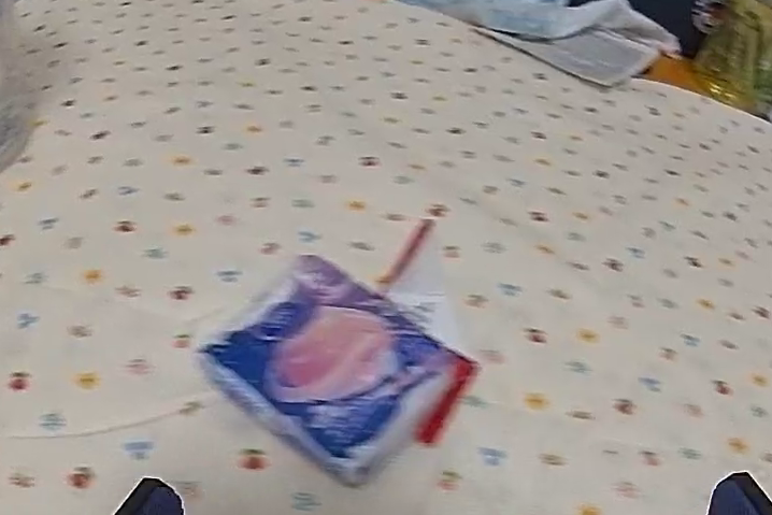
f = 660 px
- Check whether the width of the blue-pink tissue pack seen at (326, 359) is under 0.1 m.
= Yep
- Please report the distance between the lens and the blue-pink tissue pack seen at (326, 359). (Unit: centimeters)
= 20
